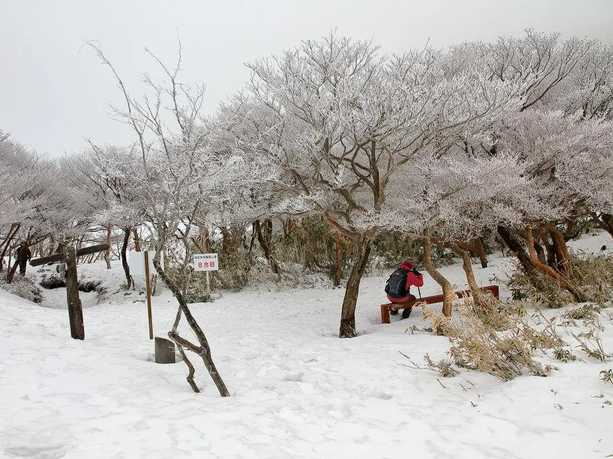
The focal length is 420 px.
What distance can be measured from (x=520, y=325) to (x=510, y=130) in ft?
13.1

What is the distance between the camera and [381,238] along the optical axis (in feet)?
46.1

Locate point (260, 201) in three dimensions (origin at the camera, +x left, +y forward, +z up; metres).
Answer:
(1.26, 11.35, 0.77)

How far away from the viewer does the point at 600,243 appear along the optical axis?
42.2 ft

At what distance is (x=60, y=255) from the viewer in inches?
240

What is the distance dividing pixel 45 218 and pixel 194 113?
593 inches

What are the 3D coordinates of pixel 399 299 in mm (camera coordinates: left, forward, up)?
(-1759, 8054, -1334)

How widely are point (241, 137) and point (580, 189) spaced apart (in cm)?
599

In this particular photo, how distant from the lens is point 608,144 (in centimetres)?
710

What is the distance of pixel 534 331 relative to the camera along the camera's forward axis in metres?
4.40

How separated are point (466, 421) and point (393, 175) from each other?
19.0ft

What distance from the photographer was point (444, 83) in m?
6.87

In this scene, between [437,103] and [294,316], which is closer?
[437,103]

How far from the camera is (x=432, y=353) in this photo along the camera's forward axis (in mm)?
5120

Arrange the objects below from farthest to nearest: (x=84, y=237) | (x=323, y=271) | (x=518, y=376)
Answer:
(x=84, y=237)
(x=323, y=271)
(x=518, y=376)

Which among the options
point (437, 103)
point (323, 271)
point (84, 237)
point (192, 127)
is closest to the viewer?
point (192, 127)

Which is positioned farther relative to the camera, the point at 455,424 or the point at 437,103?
the point at 437,103

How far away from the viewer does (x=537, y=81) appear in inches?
357

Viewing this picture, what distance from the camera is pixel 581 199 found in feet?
23.8

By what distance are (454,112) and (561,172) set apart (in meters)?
2.00

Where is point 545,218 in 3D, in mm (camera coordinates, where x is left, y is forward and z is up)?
(-3697, 6608, 174)

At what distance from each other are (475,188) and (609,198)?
1.97 metres

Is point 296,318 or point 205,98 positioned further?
point 296,318
